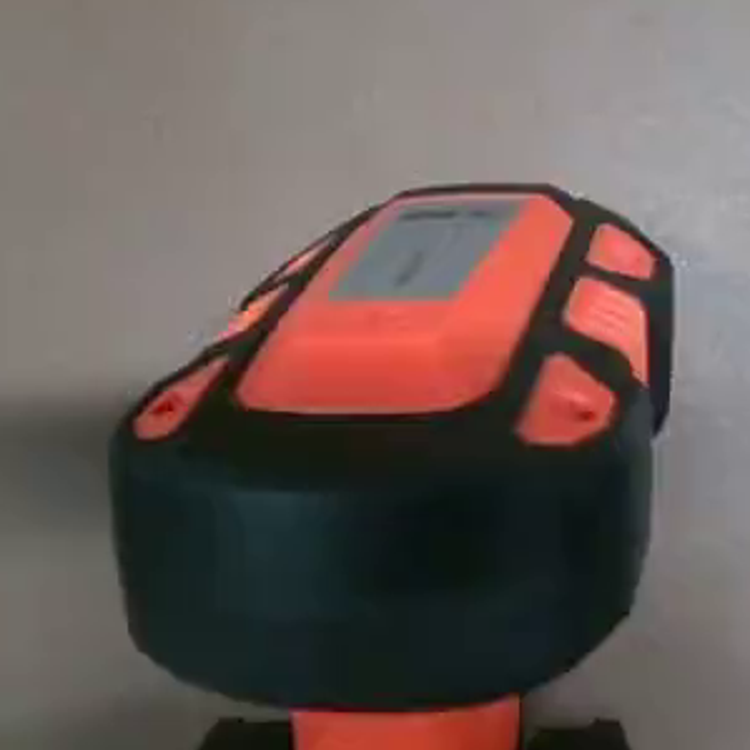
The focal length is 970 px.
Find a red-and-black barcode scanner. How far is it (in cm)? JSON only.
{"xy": [382, 495], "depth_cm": 8.2}
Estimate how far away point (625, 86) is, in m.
0.187
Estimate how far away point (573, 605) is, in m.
0.088
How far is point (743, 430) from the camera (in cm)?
19.3
